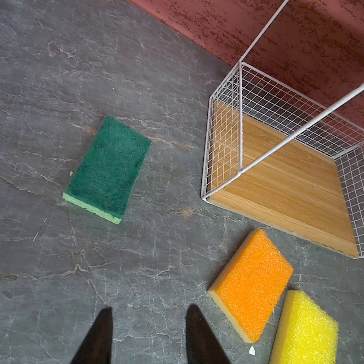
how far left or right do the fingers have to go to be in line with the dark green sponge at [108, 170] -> 0.045 m to the left to line up with the dark green sponge at [108, 170].
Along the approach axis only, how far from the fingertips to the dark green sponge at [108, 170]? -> About 0.196 m along the axis.
